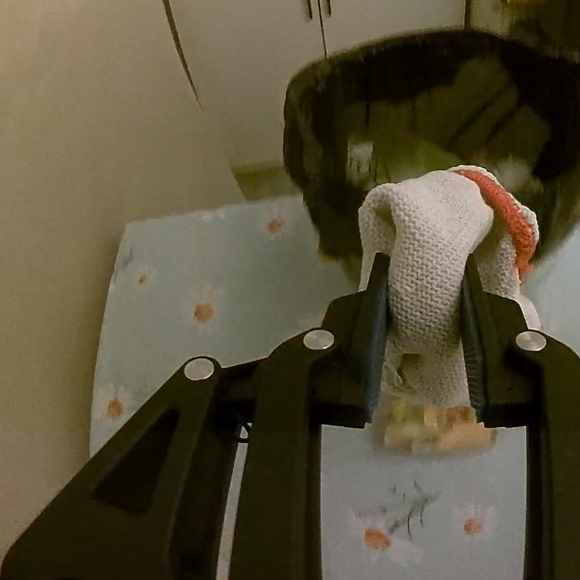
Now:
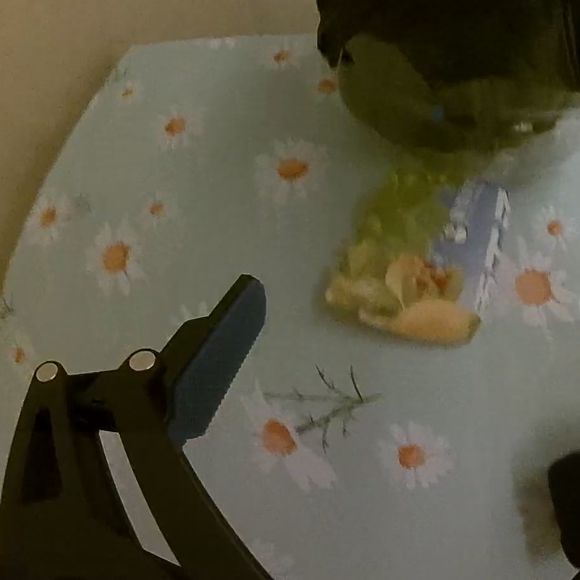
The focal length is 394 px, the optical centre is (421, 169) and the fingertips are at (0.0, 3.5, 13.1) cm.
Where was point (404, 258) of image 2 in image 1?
[434, 405]
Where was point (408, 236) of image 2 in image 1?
[432, 387]
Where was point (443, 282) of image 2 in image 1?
[465, 413]
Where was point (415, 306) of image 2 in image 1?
[450, 432]
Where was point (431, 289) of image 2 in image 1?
[458, 419]
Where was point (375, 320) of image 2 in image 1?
[423, 448]
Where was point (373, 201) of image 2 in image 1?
[398, 362]
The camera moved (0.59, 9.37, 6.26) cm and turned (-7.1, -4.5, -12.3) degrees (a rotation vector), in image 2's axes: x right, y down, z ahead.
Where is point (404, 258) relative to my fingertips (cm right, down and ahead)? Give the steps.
Match in image 1: (434, 405)
Lens distortion: too large to triangulate
Estimated depth ≈ 21.8 cm
Right of the camera = (x - centre x) * depth / focal length = (404 - 421) * 21.8 / 394 = -0.9 cm
Down from the camera = (y - centre y) * depth / focal length = (258 - 169) * 21.8 / 394 = 4.9 cm
From the fingertips = (right, down, depth) - fingertips = (-0.9, 4.9, 21.8) - (0.0, 3.5, 13.1) = (-0.9, 1.4, 8.7) cm
Would closing now pinch that exact spot? no
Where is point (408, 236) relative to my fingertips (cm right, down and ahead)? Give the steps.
Match in image 1: (432, 387)
Lens distortion: too large to triangulate
Estimated depth ≈ 22.5 cm
Right of the camera = (x - centre x) * depth / focal length = (408 - 421) * 22.5 / 394 = -0.7 cm
Down from the camera = (y - centre y) * depth / focal length = (236 - 169) * 22.5 / 394 = 3.8 cm
From the fingertips = (right, down, depth) - fingertips = (-0.7, 3.8, 22.5) - (0.0, 3.5, 13.1) = (-0.7, 0.3, 9.4) cm
Would closing now pinch that exact spot? no
